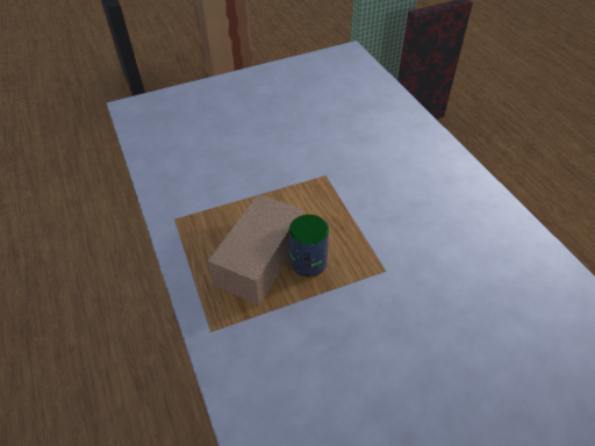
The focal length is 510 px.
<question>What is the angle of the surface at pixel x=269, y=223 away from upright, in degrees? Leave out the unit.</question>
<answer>90</answer>
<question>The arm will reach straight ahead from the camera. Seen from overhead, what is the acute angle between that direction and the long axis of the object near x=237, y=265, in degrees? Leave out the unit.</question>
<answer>27</answer>
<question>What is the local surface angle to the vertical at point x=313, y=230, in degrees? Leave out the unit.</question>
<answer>90</answer>
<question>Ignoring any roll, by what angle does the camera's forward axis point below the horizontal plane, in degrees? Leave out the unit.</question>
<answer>49</answer>
